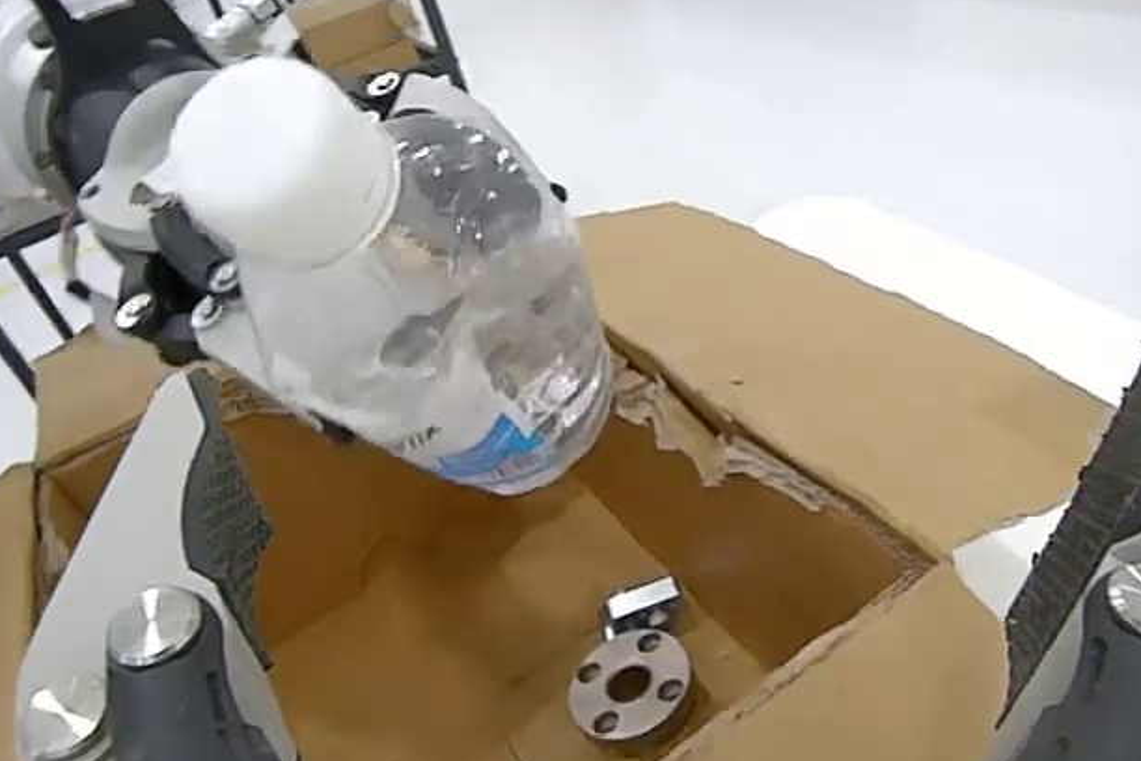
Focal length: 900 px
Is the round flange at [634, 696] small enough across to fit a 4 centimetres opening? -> no
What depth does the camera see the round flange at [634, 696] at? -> The depth of the round flange at [634, 696] is 40.2 centimetres.
